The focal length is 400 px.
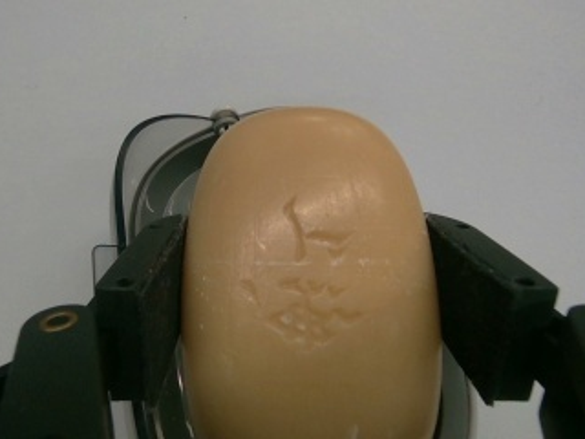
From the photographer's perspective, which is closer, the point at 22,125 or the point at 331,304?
the point at 331,304

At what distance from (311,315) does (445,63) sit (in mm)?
219

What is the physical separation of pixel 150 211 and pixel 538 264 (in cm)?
16.7

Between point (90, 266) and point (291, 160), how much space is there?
112 mm

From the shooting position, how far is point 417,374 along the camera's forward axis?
0.078m

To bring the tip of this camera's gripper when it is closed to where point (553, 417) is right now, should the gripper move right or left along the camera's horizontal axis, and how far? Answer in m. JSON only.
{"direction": "right", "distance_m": 0.042}

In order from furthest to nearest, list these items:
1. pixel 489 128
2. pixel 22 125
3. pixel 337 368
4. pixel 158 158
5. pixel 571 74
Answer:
1. pixel 571 74
2. pixel 489 128
3. pixel 22 125
4. pixel 158 158
5. pixel 337 368

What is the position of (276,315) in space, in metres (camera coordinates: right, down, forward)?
(-0.003, 0.018, 0.075)

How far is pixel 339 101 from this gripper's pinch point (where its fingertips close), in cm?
12.8

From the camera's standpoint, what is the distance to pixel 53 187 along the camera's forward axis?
171mm

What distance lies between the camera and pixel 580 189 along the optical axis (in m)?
0.208

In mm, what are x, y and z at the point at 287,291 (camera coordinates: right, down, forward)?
(-1, 14, 77)

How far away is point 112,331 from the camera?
65 millimetres

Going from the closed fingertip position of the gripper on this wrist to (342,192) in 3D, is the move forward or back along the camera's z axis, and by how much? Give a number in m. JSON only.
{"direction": "back", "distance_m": 0.029}

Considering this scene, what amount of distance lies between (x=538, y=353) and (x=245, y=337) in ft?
0.168

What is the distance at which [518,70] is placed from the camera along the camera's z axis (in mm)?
247

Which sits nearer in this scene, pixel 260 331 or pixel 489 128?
pixel 260 331

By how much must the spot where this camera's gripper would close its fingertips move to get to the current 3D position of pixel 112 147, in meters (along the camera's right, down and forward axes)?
(-0.088, -0.042, 0.071)

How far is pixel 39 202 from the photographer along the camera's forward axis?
166mm

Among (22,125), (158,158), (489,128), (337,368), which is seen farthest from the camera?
(489,128)

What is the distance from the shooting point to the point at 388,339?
7.6 centimetres

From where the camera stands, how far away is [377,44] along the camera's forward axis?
0.800ft

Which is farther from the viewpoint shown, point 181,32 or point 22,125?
point 181,32

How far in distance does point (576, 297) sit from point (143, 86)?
227mm

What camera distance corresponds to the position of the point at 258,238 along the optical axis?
0.080 meters

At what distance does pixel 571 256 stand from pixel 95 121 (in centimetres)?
23.3

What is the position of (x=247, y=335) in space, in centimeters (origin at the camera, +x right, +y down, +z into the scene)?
(-0.9, 2.2, 7.4)
